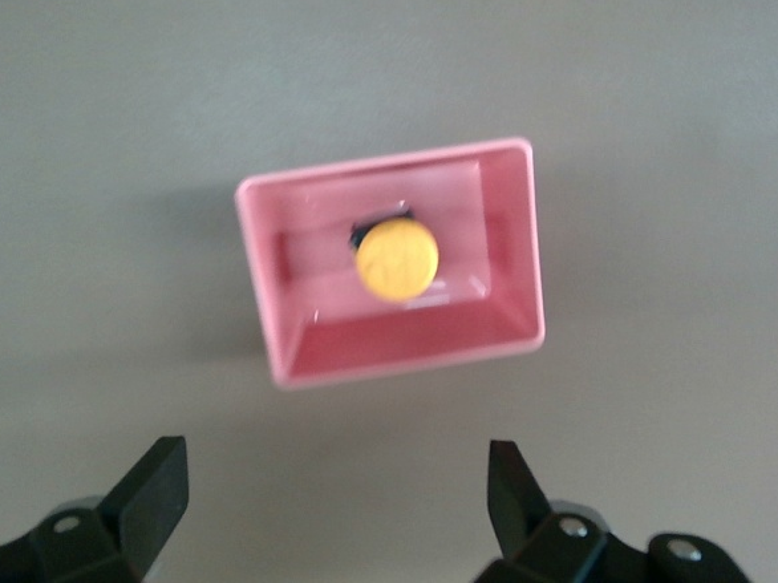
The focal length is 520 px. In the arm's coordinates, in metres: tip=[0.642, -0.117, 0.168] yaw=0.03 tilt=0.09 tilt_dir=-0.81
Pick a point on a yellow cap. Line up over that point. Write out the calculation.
Yellow cap: pixel (394, 258)
Where the gripper would land: (340, 311)
Offset right in the image ≈ 0.026 m
Offset up in the image ≈ 0.048 m
Image right, in the arm's axes = (cos(yaw), sin(yaw)) = (cos(0.03), sin(0.03)) = (1.000, 0.030)
Image up, in the arm's axes = (-sin(yaw), cos(yaw)) = (-0.030, 1.000)
Move = offset right × image right + offset up × image up = 0.026 × (1.000, 0.030) + 0.048 × (-0.030, 1.000) = (0.025, 0.049) m
New position = tip + move = (0.642, -0.117) + (0.025, 0.049) = (0.667, -0.068) m
Length of the move = √(0.025² + 0.049²) = 0.055 m
Already lined up (within 0.02 m)? 0.055 ≥ 0.02, so no
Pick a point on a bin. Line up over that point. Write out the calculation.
Bin: pixel (506, 316)
Where the gripper would land: (340, 311)
Offset right in the image ≈ 0.100 m
Offset up in the image ≈ 0.001 m
Image right, in the arm's axes = (cos(yaw), sin(yaw)) = (cos(0.03), sin(0.03)) = (1.000, 0.030)
Image up, in the arm's axes = (-sin(yaw), cos(yaw)) = (-0.030, 1.000)
Move = offset right × image right + offset up × image up = 0.100 × (1.000, 0.030) + 0.001 × (-0.030, 1.000) = (0.100, 0.004) m
New position = tip + move = (0.642, -0.117) + (0.100, 0.004) = (0.742, -0.113) m
Length of the move = √(0.100² + 0.004²) = 0.100 m
Already lined up (within 0.02 m)? 0.100 ≥ 0.02, so no
